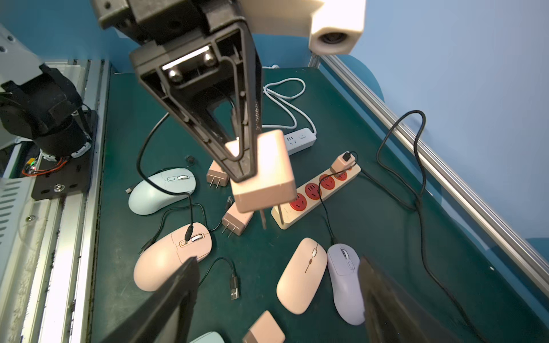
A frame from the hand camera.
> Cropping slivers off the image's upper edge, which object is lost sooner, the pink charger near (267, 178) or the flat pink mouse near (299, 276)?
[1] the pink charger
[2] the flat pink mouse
1
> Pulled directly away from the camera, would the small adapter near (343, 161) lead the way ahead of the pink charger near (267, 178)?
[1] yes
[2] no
1
